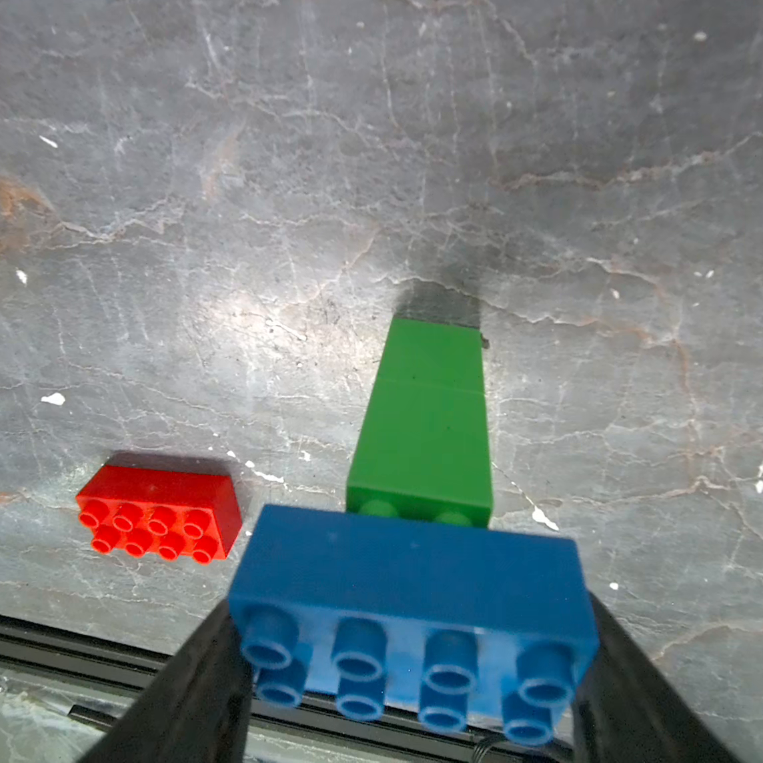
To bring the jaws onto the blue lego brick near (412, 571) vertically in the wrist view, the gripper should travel 2.0 centimetres up.
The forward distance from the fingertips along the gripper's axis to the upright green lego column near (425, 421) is 3.3 centimetres.
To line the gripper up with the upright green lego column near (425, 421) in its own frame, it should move 0.4 centimetres to the right and 2.4 centimetres up.
